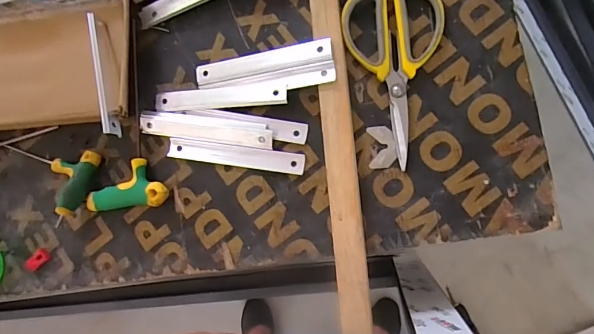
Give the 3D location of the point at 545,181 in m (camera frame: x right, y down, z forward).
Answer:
(0.211, 0.012, 0.350)

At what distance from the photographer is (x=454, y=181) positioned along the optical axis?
362 millimetres

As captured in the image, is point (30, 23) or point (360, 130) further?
point (30, 23)

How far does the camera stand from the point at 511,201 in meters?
0.35

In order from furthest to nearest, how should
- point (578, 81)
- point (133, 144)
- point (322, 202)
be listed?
point (578, 81)
point (133, 144)
point (322, 202)

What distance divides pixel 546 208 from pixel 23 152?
0.52m

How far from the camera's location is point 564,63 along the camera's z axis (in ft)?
3.60

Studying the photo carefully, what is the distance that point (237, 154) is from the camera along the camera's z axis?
0.40 meters

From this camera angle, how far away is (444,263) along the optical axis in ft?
3.68

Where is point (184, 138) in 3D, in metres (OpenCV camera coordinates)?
(-0.112, -0.028, 0.411)

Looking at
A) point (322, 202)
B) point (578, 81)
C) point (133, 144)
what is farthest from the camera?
point (578, 81)

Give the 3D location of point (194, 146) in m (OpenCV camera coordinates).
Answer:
(-0.102, -0.021, 0.409)

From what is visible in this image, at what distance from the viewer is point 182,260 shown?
403 mm

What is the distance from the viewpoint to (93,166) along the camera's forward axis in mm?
417

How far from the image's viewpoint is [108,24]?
441 mm

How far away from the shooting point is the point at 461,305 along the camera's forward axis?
1.10m

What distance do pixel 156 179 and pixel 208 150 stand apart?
2.39 inches

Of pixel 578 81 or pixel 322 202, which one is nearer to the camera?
pixel 322 202

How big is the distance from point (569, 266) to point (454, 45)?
3.370 feet

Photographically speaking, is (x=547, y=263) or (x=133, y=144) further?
(x=547, y=263)

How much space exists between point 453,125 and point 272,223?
0.19 m

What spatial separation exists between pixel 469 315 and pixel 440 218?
0.89m

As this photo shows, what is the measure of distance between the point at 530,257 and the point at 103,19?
3.775ft
